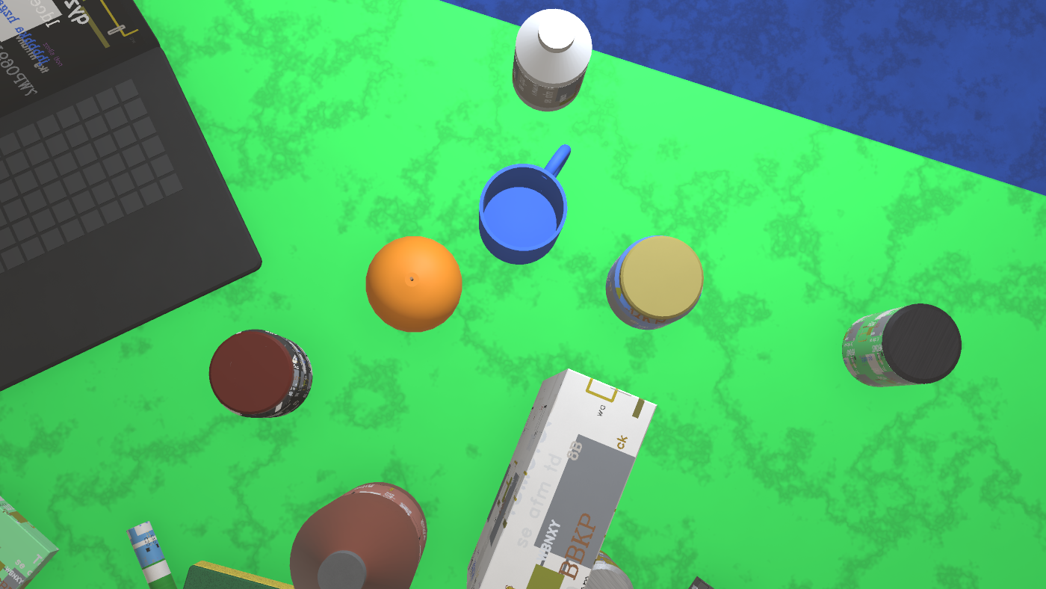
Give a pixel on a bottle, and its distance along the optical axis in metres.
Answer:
[551,59], 1.047 metres

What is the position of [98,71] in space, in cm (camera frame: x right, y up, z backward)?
(-38.1, 20.0, -113.9)

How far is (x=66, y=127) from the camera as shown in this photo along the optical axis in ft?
3.722

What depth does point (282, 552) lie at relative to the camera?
1119 mm

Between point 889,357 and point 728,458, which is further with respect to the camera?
point 728,458

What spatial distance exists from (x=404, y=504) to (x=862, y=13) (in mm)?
1403

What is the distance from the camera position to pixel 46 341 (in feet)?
3.664

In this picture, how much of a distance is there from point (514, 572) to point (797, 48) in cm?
145.4

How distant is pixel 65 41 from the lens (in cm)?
109.9

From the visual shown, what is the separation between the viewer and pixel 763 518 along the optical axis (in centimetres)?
113.8

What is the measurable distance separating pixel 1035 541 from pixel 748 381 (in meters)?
0.296

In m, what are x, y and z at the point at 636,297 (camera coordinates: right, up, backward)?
(0.094, -0.002, -1.052)

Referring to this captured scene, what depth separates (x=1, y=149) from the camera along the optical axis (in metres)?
1.130

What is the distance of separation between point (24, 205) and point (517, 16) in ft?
3.588

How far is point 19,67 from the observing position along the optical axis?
1100mm

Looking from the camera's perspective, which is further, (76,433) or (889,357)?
(76,433)

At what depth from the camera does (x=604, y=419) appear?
832 millimetres
